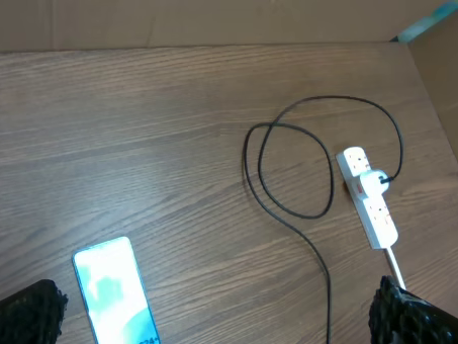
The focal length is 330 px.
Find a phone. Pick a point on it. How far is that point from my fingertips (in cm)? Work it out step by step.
Where the fingertips would meet: pixel (218, 299), depth ≈ 9.5 cm
Phone: pixel (124, 330), depth ≈ 43.0 cm
Ahead = object depth - fingertip depth = 43.0 - 9.5 = 33.5 cm
Right of the fingertips ≈ -12.7 cm
Down from the fingertips ≈ 16.1 cm
Total distance = sqrt(ahead^2 + right^2 + down^2) = sqrt(33.5^2 + (-12.7)^2 + 16.1^2) = 39.3 cm
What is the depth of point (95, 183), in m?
0.47
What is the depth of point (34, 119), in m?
0.46
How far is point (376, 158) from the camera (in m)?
0.74
